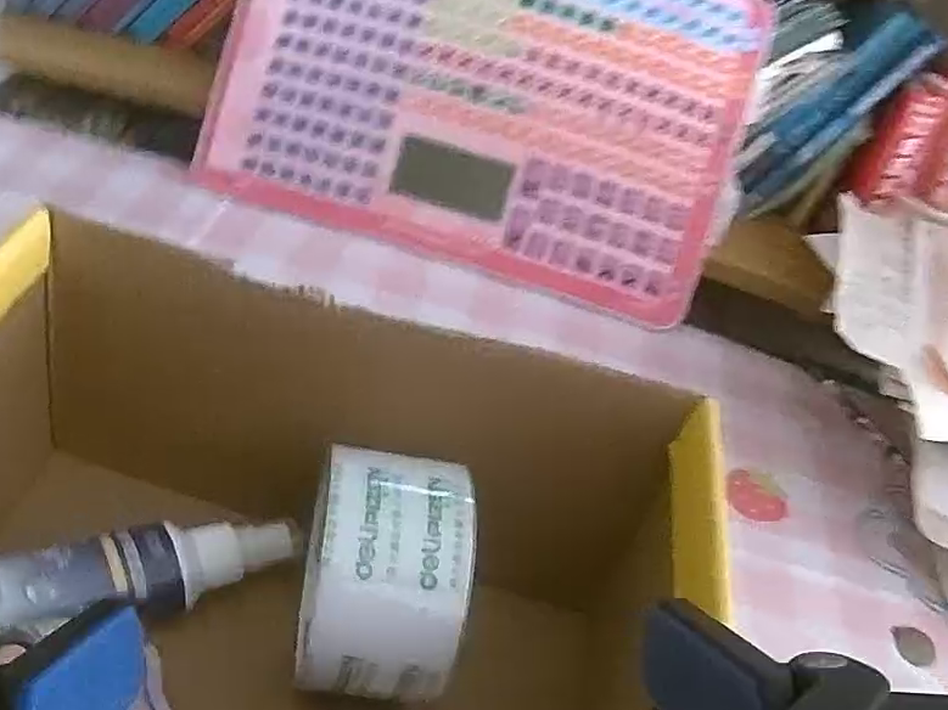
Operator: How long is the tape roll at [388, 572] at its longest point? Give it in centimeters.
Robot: ~7.6 centimeters
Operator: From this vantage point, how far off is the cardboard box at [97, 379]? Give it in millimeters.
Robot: ~335 millimeters
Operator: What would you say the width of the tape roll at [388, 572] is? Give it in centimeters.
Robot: ~4.9 centimeters
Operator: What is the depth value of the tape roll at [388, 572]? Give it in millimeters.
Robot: ~262 millimeters
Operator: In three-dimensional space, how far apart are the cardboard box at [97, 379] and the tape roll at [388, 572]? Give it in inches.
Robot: ~5.7 inches
